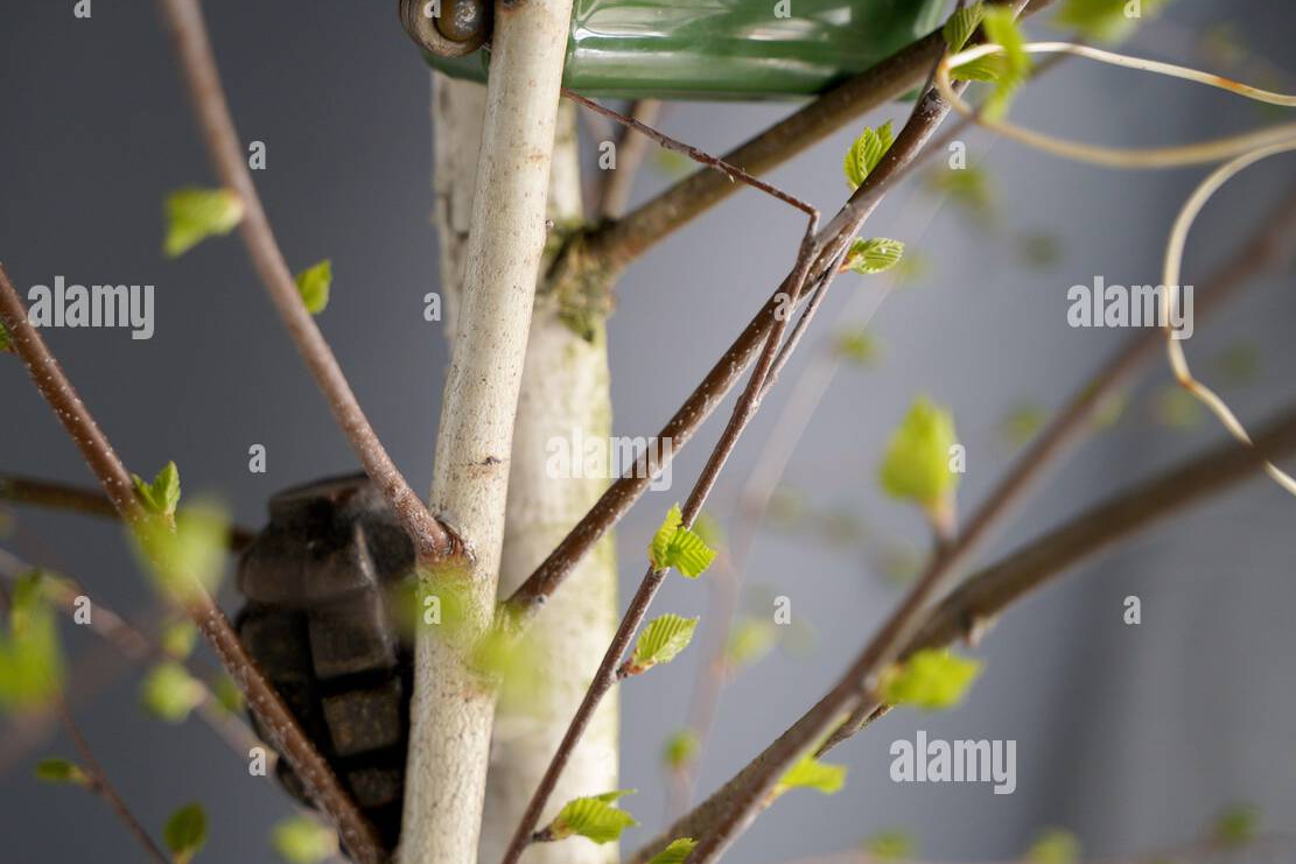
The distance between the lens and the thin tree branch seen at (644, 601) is 29 cm.
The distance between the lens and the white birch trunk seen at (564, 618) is 38 cm.
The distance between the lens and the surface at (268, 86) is 50 cm.
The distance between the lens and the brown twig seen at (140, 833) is 36 cm.
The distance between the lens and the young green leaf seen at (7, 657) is 22 cm.
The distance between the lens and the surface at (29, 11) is 47 cm.
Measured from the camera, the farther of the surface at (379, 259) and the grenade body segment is the surface at (379, 259).
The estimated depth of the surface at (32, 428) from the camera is 50 cm.
